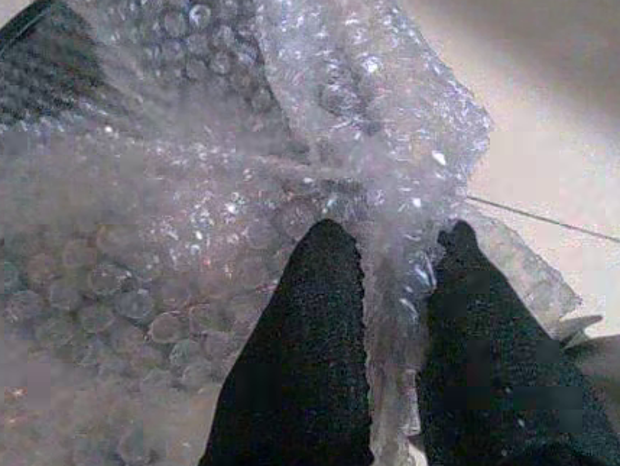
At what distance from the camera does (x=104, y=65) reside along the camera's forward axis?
191 millimetres

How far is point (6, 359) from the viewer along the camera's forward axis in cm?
14.8

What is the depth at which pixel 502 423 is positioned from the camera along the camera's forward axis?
2.40 inches

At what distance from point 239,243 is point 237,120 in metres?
0.036

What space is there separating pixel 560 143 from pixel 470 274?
0.695 meters

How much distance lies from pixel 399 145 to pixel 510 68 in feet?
2.216

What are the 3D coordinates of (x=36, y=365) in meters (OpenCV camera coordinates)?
(-0.066, 0.032, 0.146)

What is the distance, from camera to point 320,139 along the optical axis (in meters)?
0.120

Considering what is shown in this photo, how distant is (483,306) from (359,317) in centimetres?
1.5

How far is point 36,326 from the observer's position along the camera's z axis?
0.487ft

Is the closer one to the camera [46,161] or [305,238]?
[305,238]

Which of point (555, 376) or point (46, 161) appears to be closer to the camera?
point (555, 376)

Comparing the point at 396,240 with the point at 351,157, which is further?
the point at 351,157

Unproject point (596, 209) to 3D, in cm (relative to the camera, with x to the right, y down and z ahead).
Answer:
(34.5, -2.9, 69.5)

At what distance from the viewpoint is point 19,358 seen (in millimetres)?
148

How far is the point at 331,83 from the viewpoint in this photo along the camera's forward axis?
126 mm

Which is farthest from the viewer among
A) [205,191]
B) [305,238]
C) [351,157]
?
[205,191]

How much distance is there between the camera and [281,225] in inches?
5.44

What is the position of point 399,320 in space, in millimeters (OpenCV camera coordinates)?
(12, 12, 82)

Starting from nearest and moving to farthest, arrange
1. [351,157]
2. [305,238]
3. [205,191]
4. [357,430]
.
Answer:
[357,430] < [305,238] < [351,157] < [205,191]

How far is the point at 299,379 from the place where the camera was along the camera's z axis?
2.59 inches

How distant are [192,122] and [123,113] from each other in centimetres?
2.9

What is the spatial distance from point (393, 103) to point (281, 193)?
3.9 cm
